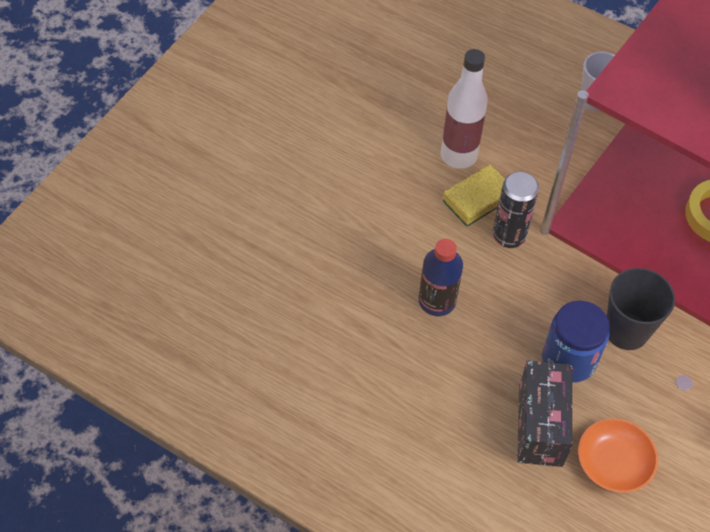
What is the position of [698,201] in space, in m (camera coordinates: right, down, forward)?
(0.530, -0.099, 1.898)

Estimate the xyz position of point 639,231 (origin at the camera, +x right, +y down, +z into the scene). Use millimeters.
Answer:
(439, -53, 1894)

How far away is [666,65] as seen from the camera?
65.42 inches

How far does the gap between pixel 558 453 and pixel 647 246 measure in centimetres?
39.9

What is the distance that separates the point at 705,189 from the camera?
1.911 m

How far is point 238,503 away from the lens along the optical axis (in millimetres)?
2629

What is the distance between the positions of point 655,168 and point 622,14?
1588 mm

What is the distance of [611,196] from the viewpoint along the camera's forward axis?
6.328 feet

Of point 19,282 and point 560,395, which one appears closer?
point 560,395

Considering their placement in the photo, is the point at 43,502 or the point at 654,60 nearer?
the point at 654,60

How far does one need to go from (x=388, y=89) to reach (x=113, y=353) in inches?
25.49

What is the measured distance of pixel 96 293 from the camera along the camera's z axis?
5.979ft

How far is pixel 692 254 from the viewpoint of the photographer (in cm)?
187.5

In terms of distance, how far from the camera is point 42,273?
72.40 inches

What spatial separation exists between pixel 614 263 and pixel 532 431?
1.157 feet

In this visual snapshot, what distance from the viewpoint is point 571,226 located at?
1.896 meters
